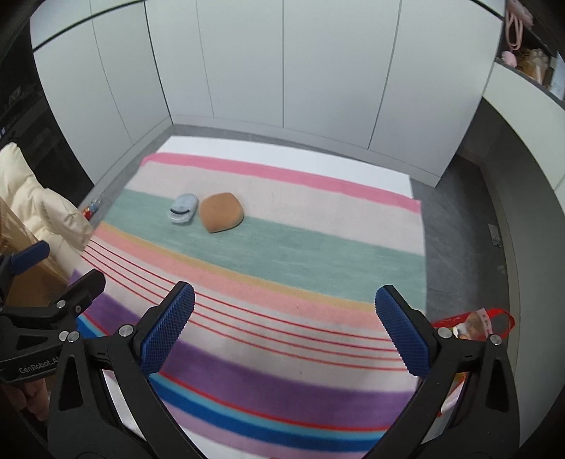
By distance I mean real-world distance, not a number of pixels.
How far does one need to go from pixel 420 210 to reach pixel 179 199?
0.40 metres

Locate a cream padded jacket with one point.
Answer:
[32, 198]

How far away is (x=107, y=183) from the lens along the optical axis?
101.6cm

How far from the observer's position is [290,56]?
768mm

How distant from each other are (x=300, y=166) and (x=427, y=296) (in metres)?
0.72

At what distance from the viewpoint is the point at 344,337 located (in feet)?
0.72

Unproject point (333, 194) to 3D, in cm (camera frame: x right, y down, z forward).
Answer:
(8.1, -4.4, 33.9)

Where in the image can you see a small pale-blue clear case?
[182, 209]

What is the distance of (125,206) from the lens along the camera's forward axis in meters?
0.33

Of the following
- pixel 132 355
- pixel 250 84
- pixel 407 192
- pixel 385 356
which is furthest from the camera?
pixel 250 84

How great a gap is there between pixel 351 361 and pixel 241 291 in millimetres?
156

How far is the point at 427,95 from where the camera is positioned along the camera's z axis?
2.150ft

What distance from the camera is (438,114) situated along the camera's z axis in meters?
0.69

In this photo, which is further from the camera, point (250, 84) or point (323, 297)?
point (250, 84)

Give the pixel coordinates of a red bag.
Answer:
(473, 323)

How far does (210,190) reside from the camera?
0.35 m

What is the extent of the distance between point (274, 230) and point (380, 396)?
0.26 meters

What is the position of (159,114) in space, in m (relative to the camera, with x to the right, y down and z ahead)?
(-0.878, -0.762, 1.215)

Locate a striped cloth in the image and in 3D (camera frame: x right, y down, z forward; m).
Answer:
[283,268], at (0.000, 0.058, 0.270)

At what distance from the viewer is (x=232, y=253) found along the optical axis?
11.07 inches

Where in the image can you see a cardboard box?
[32, 279]

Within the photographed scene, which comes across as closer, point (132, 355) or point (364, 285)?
point (132, 355)
